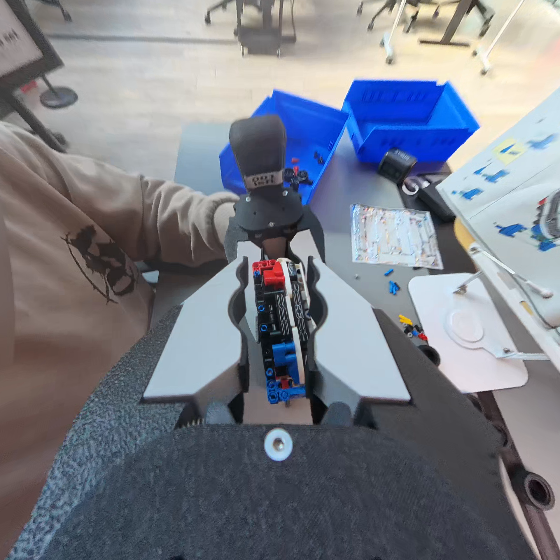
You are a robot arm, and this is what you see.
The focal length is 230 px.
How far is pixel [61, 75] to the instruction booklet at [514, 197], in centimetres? 306.8 cm.
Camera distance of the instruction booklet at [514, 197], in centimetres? 31.0 cm.
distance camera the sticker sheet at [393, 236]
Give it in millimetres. 553 mm.
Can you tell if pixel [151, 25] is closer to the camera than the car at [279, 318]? No.
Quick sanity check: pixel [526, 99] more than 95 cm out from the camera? Yes.
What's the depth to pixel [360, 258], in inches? 20.6 in.
